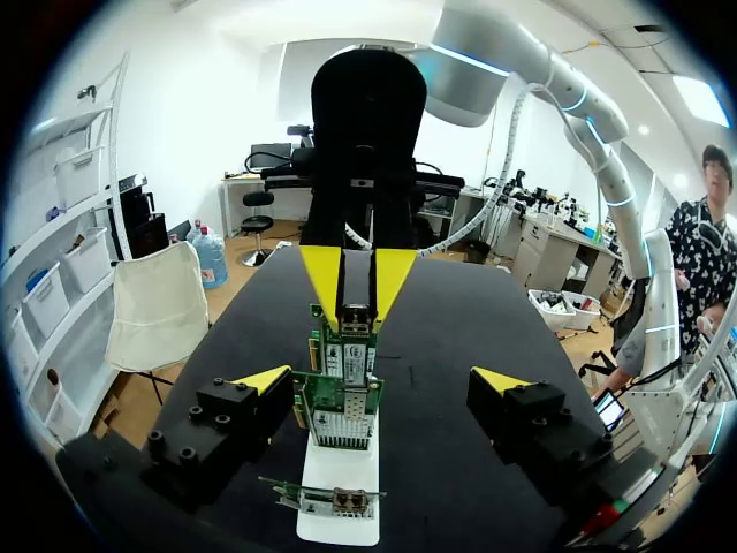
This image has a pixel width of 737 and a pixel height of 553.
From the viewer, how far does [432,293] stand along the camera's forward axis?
528 millimetres

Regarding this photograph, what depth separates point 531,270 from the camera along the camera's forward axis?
5.651 ft

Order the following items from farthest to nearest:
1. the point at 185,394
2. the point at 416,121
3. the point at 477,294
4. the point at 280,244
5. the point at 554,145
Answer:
the point at 554,145, the point at 280,244, the point at 477,294, the point at 185,394, the point at 416,121

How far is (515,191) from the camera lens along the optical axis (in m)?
1.782

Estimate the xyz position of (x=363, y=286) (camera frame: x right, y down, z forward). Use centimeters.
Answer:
(-3.6, 0.9, 52.6)

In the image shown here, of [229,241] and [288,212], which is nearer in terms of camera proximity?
[229,241]

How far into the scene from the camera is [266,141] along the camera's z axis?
99.54 inches

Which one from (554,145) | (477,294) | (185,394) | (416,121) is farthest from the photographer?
(554,145)

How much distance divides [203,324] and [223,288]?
1049mm

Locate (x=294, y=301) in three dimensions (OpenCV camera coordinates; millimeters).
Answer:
(-168, 38, 455)

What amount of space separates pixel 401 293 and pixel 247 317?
318 mm

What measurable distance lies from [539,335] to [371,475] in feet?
1.398

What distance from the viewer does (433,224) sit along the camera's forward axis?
110.32 inches

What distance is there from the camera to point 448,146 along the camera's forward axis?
2467 millimetres

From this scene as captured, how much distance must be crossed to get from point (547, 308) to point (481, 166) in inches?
74.33

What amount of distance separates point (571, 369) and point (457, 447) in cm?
30.2

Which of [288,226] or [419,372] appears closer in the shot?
[419,372]

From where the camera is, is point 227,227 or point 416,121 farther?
point 227,227

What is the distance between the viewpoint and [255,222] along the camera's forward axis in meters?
1.897

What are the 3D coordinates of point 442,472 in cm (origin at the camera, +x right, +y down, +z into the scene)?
(7.2, 21.8, 20.6)

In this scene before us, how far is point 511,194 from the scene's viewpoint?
181.5 cm

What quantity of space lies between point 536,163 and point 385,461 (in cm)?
337.2

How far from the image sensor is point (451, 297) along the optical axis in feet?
1.716
